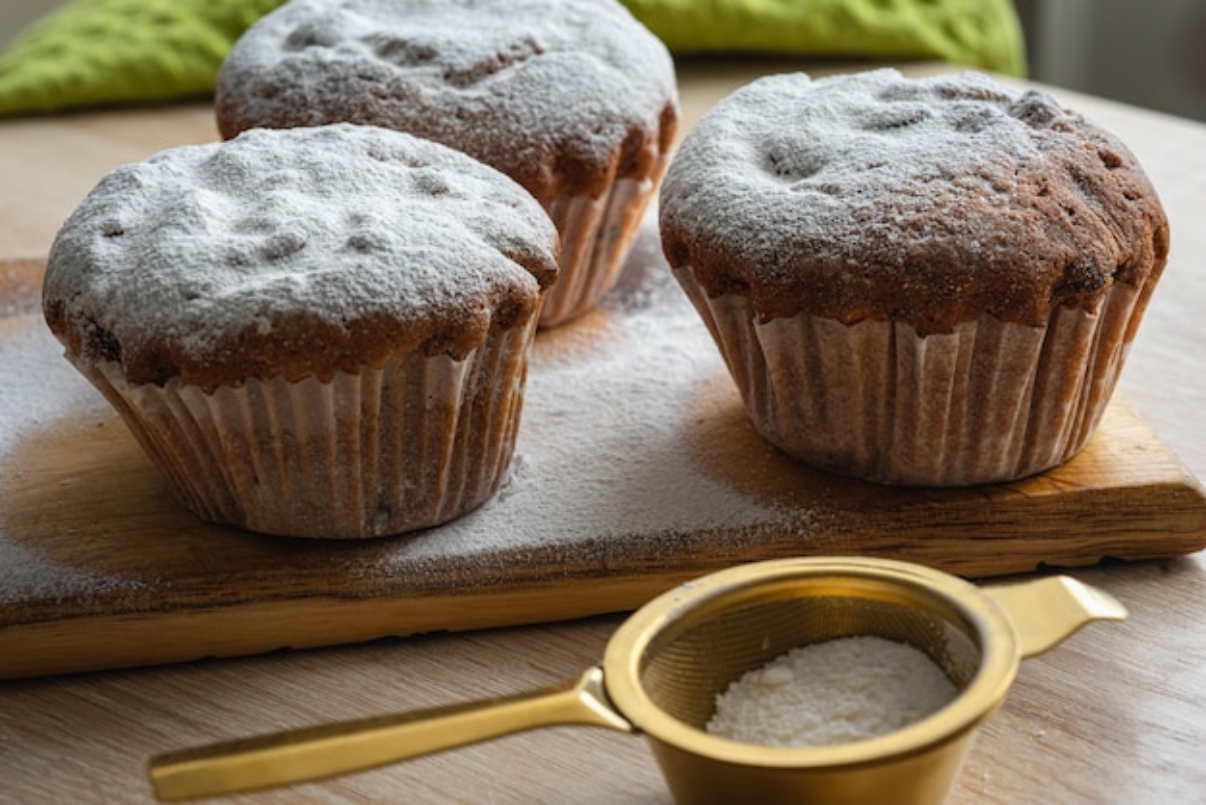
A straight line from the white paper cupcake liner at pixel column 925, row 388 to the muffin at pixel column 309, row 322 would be 3.6 inches long.
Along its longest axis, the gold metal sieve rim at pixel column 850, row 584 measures 2.1 inches.
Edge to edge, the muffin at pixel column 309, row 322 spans 2.8 inches.
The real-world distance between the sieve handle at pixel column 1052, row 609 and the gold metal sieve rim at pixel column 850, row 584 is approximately 1.1 inches.
